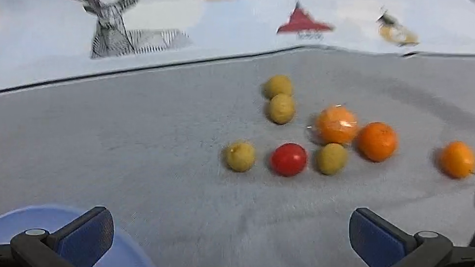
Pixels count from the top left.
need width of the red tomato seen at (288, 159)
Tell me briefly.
Close to 1.2 inches.
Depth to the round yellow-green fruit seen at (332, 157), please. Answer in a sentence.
It's roughly 12.2 inches from the lens.
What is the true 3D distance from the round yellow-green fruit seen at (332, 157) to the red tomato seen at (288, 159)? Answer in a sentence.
The distance is about 1.6 inches.
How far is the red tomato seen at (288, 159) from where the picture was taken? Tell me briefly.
Approximately 12.0 inches.
